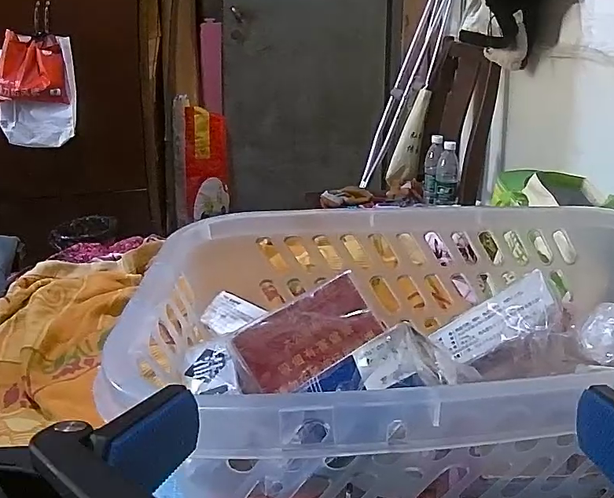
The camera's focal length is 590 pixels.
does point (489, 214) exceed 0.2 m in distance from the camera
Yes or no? yes
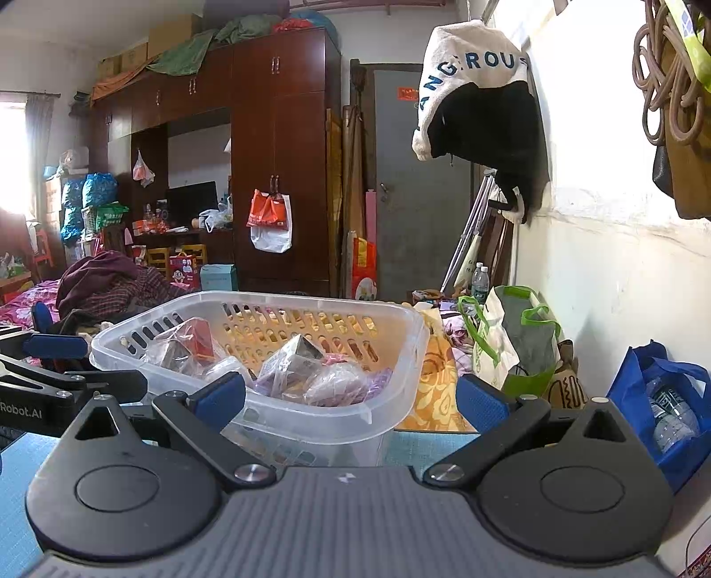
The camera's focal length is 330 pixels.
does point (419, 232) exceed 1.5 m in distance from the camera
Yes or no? yes
